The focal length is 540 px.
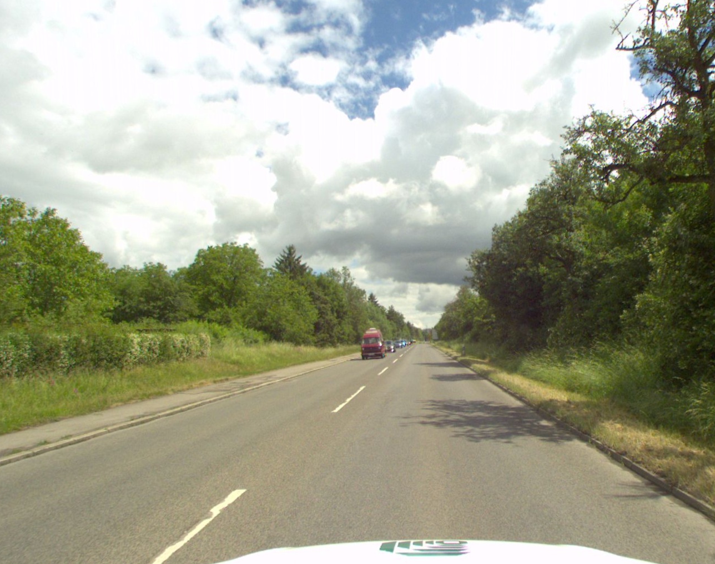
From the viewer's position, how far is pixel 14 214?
90.4 feet

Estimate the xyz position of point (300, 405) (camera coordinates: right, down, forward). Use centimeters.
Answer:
(-130, 296, 1291)

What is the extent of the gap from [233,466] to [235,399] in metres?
10.1

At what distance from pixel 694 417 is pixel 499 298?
22003 mm

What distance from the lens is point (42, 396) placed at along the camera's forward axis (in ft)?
51.4

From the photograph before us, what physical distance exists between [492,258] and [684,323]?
21.6 metres

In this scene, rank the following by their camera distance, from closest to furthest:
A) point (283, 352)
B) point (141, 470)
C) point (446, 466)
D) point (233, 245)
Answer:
point (446, 466) < point (141, 470) < point (283, 352) < point (233, 245)

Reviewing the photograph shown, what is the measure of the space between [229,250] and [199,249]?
3689mm

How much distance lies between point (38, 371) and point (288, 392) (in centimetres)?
772

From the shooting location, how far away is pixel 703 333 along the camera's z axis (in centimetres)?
1047

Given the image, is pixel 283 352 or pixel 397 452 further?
pixel 283 352

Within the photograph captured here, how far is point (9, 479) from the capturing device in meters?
7.08

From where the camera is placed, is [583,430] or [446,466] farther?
[583,430]

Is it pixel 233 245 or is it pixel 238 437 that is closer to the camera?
pixel 238 437

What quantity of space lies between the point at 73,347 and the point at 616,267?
62.4ft

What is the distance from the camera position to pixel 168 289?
51068mm

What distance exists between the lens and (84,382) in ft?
60.0

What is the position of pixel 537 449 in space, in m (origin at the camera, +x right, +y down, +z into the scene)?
(2.44, 2.23, 6.85)

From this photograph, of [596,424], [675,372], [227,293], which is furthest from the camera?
[227,293]

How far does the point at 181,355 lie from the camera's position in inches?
1110

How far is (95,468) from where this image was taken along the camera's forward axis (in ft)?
23.4

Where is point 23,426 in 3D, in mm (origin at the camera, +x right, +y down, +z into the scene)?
(-6686, 2941, 11493)

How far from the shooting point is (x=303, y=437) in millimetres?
8208
